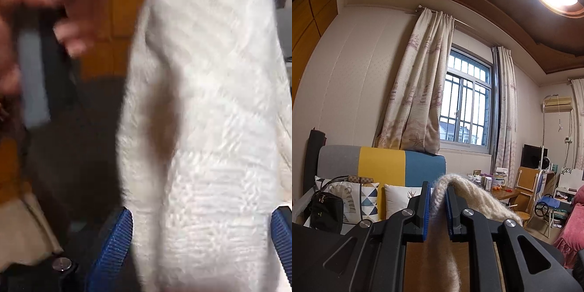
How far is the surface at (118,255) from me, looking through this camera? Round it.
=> The surface at (118,255) sits about 0.10 meters away.
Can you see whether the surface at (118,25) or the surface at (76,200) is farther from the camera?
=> The surface at (118,25) is deeper.
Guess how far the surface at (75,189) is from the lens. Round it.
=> Somewhere near 0.56 meters.
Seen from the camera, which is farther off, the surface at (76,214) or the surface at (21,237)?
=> the surface at (21,237)
